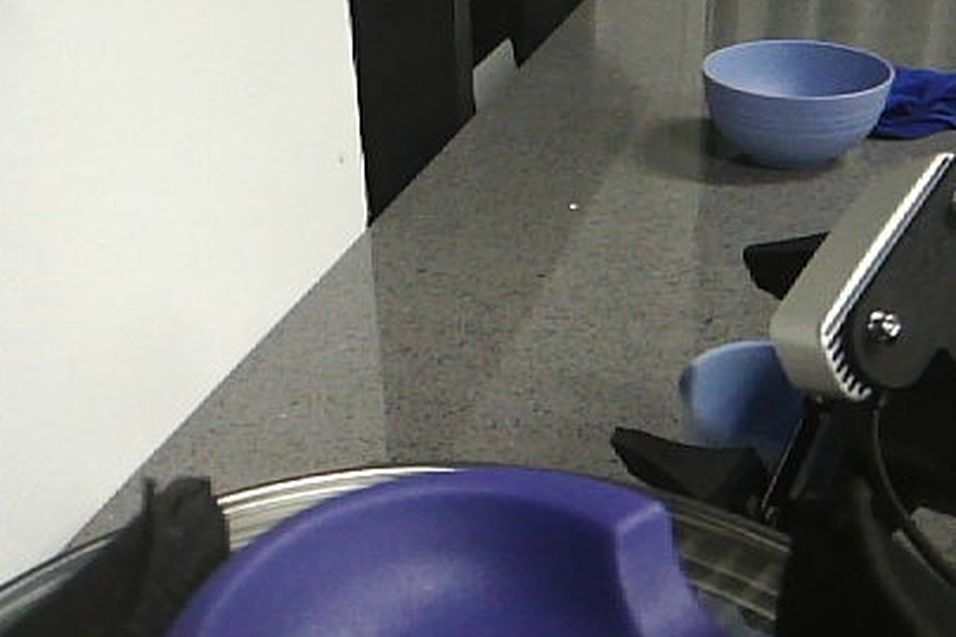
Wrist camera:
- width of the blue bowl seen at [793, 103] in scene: 12.6 centimetres
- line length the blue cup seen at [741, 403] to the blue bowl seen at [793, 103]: 41.1 centimetres
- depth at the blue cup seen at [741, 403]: 47.5 centimetres
